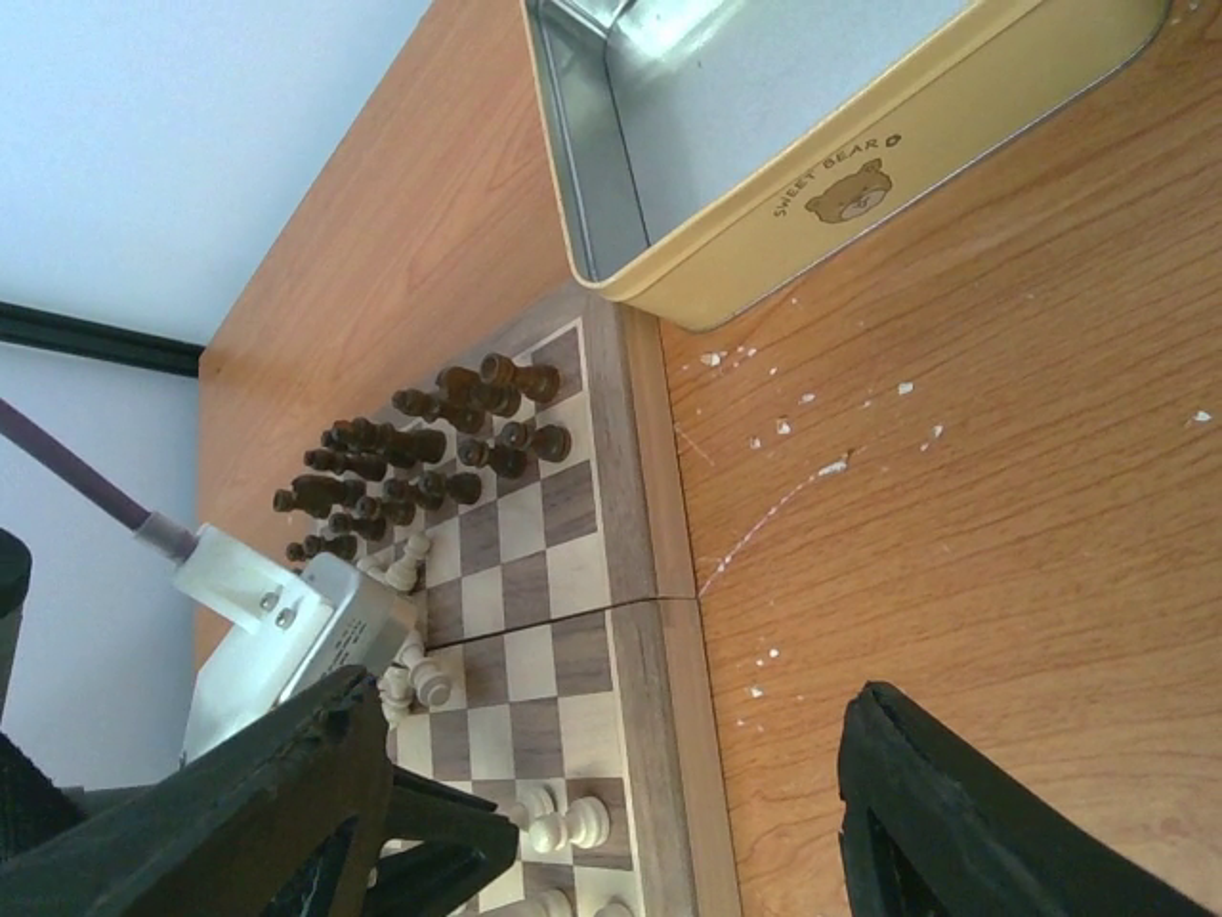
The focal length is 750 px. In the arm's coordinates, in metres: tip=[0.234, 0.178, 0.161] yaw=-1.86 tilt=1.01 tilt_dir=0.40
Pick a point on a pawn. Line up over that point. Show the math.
Pawn: at (548, 440)
Spot straight below the gripper: (1030, 665)
Offset right in the image: about -0.157 m
Offset up in the image: about 0.086 m
Image right, in the arm's axes = (cos(yaw), sin(yaw)) = (cos(-1.86), sin(-1.86)) = (-0.285, -0.958)
Image up, in the arm's axes = (-sin(yaw), cos(yaw)) = (0.958, -0.285)
Move = offset right * image right + offset up * image up = -0.157 * (-0.285, -0.958) + 0.086 * (0.958, -0.285) = (0.127, 0.126) m
Target = tip + move = (0.234, 0.178) + (0.127, 0.126) = (0.361, 0.304) m
Distance to move = sqrt(0.127^2 + 0.126^2) = 0.179 m
Lined up already (within 0.02 m)? 0.179 >= 0.02, so no
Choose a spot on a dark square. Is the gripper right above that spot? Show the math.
Dark square: at (569, 516)
Spot straight below the gripper: (1030, 665)
Offset right in the image: about -0.154 m
Offset up in the image: about 0.055 m
Image right, in the arm's axes = (cos(yaw), sin(yaw)) = (cos(-1.86), sin(-1.86)) = (-0.285, -0.958)
Image up, in the arm's axes = (-sin(yaw), cos(yaw)) = (0.958, -0.285)
Move = offset right * image right + offset up * image up = -0.154 * (-0.285, -0.958) + 0.055 * (0.958, -0.285) = (0.097, 0.132) m
Target = tip + move = (0.234, 0.178) + (0.097, 0.132) = (0.331, 0.310) m
Distance to move = sqrt(0.097^2 + 0.132^2) = 0.164 m
Lined up (within 0.02 m)? 0.164 >= 0.02, so no
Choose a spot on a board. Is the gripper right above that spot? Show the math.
Board: at (562, 625)
Spot straight below the gripper: (1030, 665)
Offset right in the image: about -0.158 m
Offset up in the image: about 0.012 m
Image right, in the arm's axes = (cos(yaw), sin(yaw)) = (cos(-1.86), sin(-1.86)) = (-0.285, -0.958)
Image up, in the arm's axes = (-sin(yaw), cos(yaw)) = (0.958, -0.285)
Move = offset right * image right + offset up * image up = -0.158 * (-0.285, -0.958) + 0.012 * (0.958, -0.285) = (0.057, 0.148) m
Target = tip + move = (0.234, 0.178) + (0.057, 0.148) = (0.291, 0.326) m
Distance to move = sqrt(0.057^2 + 0.148^2) = 0.159 m
Lined up (within 0.02 m)? 0.159 >= 0.02, so no
